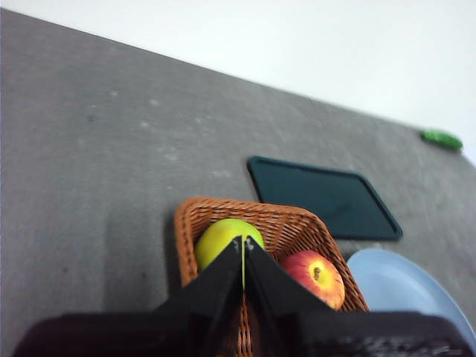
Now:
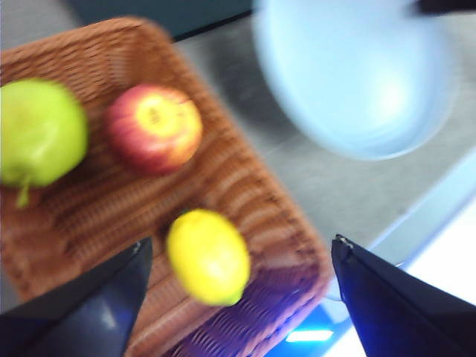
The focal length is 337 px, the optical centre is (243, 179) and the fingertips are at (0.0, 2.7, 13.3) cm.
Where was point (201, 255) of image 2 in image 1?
out of view
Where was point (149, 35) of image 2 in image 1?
[319, 224]
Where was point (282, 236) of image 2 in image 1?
out of view
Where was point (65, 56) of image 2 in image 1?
[260, 217]
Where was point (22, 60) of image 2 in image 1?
[239, 209]
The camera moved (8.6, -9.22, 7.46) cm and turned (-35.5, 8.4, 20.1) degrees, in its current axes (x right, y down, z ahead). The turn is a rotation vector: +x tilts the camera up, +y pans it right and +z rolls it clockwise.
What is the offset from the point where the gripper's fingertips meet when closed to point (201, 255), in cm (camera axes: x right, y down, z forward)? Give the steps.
In image 1: out of view, so can't triangulate
Depth ≈ 25.0 cm
Right of the camera = (x − centre x) × depth ÷ focal length = (201 − 243) × 25.0 ÷ 337 = -3.1 cm
Down from the camera = (y − centre y) × depth ÷ focal length = (255 − 179) × 25.0 ÷ 337 = 5.6 cm
From the fingertips = (right, down, depth) − fingertips = (-3.1, 5.6, 25.0) − (0.0, 2.7, 13.3) = (-3.1, 2.9, 11.7) cm
Between the fingers? no
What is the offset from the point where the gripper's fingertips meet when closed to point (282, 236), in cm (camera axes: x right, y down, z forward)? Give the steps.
In image 1: out of view, so can't triangulate
Depth ≈ 29.3 cm
Right of the camera = (x − centre x) × depth ÷ focal length = (282 − 243) × 29.3 ÷ 337 = 3.4 cm
Down from the camera = (y − centre y) × depth ÷ focal length = (236 − 179) × 29.3 ÷ 337 = 5.0 cm
From the fingertips = (right, down, depth) − fingertips = (3.4, 5.0, 29.3) − (0.0, 2.7, 13.3) = (3.4, 2.3, 16.0) cm
Between the fingers? no
